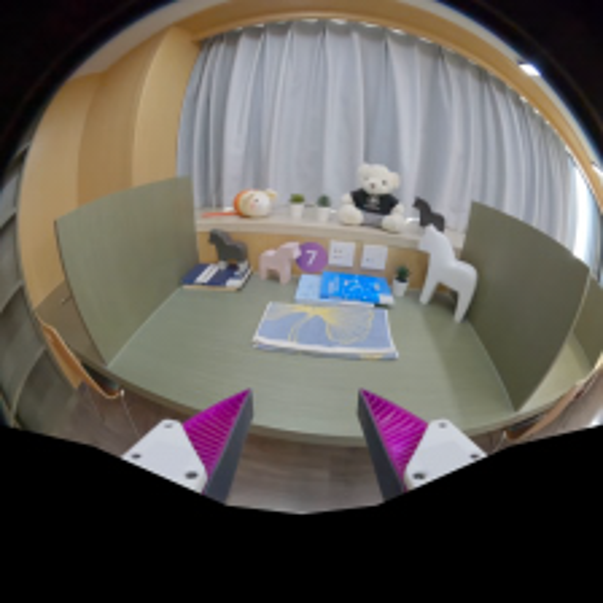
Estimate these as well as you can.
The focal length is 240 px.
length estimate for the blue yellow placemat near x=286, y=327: 0.34 m
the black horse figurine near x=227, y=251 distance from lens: 0.80 m
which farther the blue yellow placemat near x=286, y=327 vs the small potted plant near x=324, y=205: the small potted plant
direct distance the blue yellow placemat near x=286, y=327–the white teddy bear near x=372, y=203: 0.54 m
